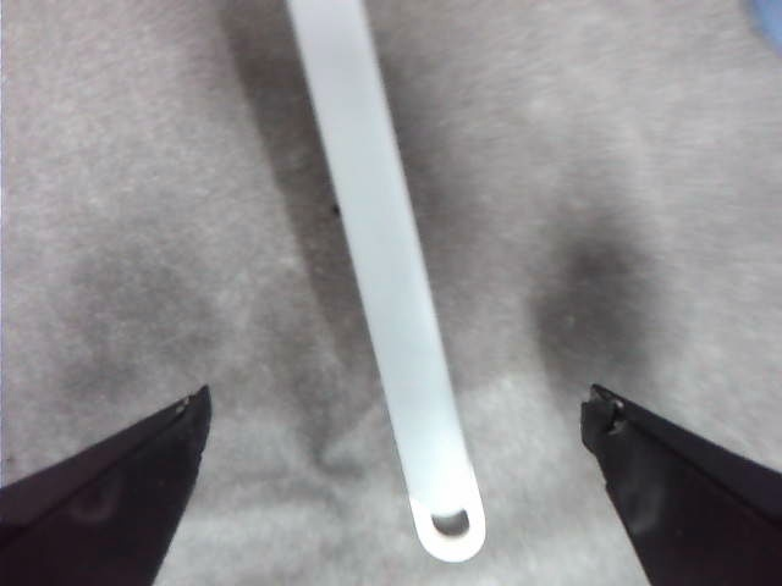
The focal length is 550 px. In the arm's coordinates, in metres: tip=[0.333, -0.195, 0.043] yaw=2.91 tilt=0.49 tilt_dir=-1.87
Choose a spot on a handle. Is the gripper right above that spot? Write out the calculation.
Handle: pixel (385, 281)
Going straight down, the gripper lands at: (397, 401)
Error right in the picture ≈ -0.003 m
Error up in the picture ≈ 0.031 m
Picture right, in the arm's axes = (cos(yaw), sin(yaw)) = (cos(2.91), sin(2.91)) = (-0.973, 0.230)
Picture up, in the arm's axes = (-sin(yaw), cos(yaw)) = (-0.230, -0.973)
Move = error right × picture right + error up × picture up = -0.003 × (-0.973, 0.230) + 0.031 × (-0.230, -0.973) = (-0.004, -0.031) m
New position = tip + move = (0.333, -0.195) + (-0.004, -0.031) = (0.329, -0.226) m
Length of the move = √((-0.004)² + (-0.031)²) = 0.031 m
Lined up (within 0.02 m)? 0.031 ≥ 0.02, so no
